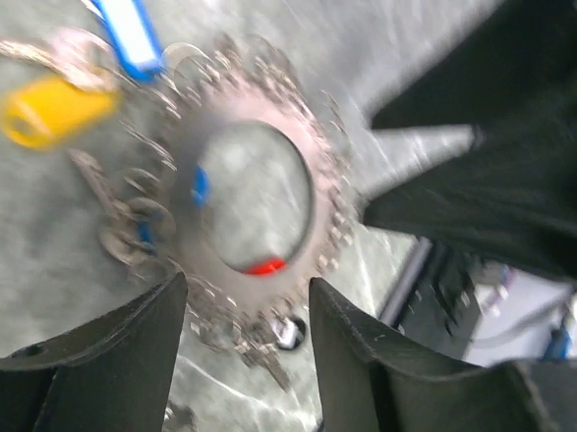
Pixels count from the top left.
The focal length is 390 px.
Q1. Hit the bare silver key seen at (69,51) sideways toward the nearest side edge of the frame. Which way is that, right or left?
A1. left

Q2. Coming at the bare silver key seen at (69,51) from the side nearest the gripper: is that from the right or left in the image?
A2. right

Q3. If the camera were rotated 180 degrees about its viewing axis, would the yellow-headed key seen at (49,110) appear to the right of the gripper?
A3. yes

Q4. Suppose the arm on whichever side of the frame is closer handles the blue-headed key seen at (126,20). Is that the left-side arm?
A4. yes

